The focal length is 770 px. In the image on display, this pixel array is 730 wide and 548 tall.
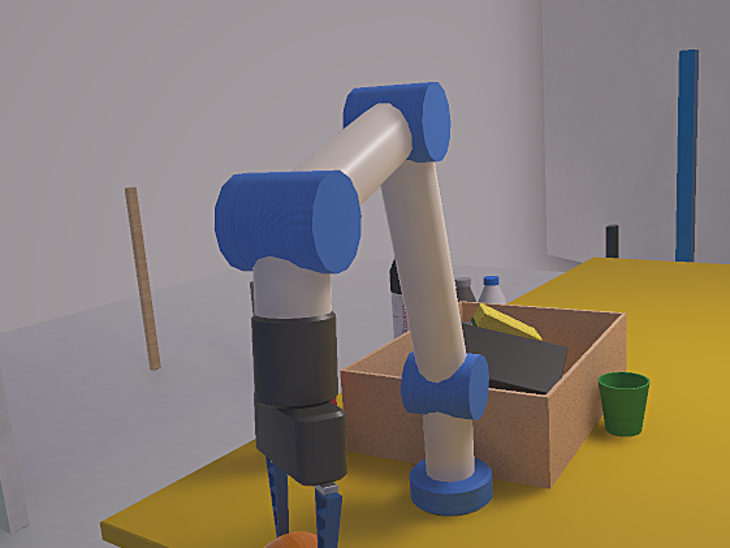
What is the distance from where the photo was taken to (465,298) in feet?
4.700

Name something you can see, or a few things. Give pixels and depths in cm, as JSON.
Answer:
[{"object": "cup", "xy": [623, 402], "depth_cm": 104.4}]

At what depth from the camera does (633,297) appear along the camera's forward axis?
1801 millimetres

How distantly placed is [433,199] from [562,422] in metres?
0.368

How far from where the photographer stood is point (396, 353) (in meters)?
1.186

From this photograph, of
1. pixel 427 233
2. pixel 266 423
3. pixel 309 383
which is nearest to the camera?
pixel 309 383

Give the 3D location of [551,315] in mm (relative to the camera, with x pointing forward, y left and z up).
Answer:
(1300, -320, -72)

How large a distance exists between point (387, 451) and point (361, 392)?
0.290 feet

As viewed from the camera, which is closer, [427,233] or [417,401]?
[427,233]

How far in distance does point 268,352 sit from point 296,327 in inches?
1.13

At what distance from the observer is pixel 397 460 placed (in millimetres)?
1044

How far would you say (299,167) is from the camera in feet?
2.001

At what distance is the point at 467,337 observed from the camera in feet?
3.604

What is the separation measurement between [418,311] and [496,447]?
242 millimetres

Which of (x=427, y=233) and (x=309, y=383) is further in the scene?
(x=427, y=233)

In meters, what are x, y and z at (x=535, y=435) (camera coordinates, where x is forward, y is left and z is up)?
(0.925, -0.209, -0.198)

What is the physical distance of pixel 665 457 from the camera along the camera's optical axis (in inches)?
39.00

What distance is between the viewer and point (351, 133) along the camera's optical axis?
66.5 centimetres
